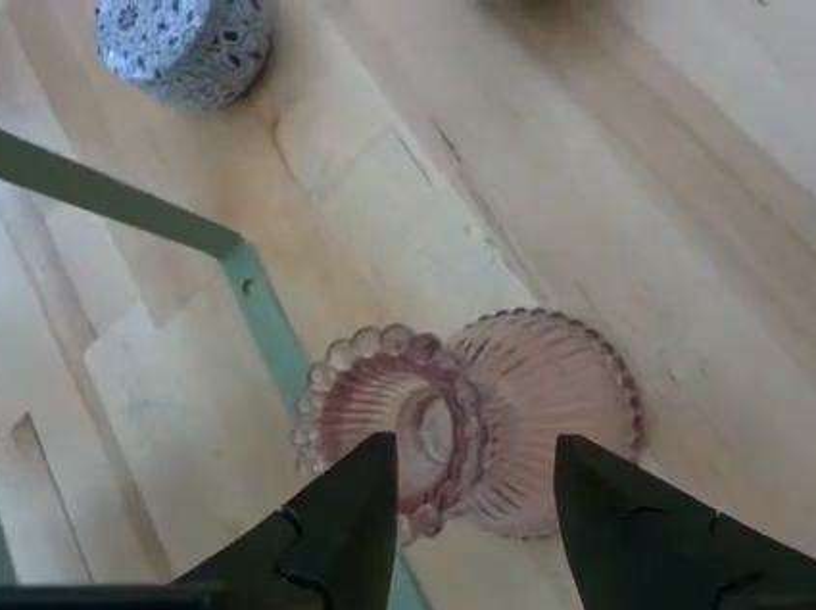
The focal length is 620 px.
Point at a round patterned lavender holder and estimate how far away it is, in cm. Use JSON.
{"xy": [179, 46], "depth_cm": 21.0}
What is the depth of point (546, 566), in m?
0.18
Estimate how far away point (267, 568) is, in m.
0.06
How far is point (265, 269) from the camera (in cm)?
23.2
